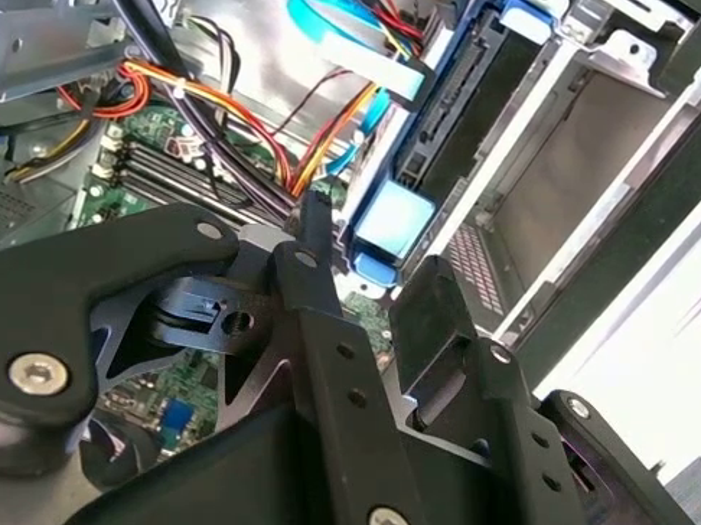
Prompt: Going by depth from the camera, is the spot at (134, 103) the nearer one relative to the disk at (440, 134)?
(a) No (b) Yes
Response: (a)

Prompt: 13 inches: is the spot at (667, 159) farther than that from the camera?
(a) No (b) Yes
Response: (a)

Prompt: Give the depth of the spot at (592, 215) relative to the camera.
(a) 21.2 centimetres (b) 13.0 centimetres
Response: (a)

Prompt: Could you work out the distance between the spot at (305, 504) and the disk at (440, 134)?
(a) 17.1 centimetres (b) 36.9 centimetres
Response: (a)

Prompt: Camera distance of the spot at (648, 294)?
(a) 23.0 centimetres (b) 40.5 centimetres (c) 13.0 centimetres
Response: (b)

